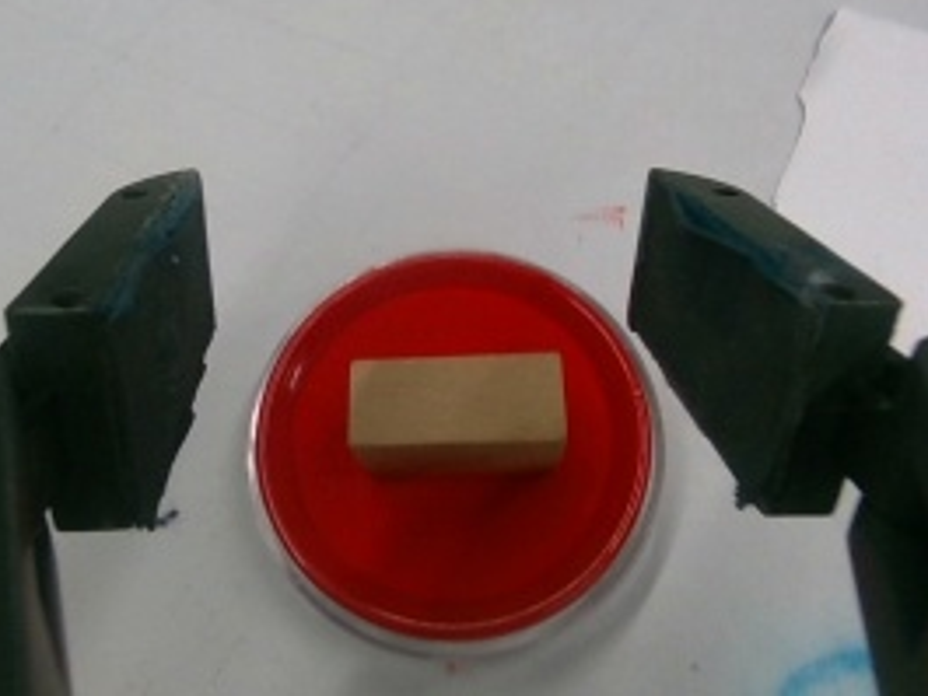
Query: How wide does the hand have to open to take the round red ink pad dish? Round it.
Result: ~8 cm
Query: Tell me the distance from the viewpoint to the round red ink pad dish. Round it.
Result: ~14 cm
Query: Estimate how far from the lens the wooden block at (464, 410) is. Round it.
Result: ~12 cm
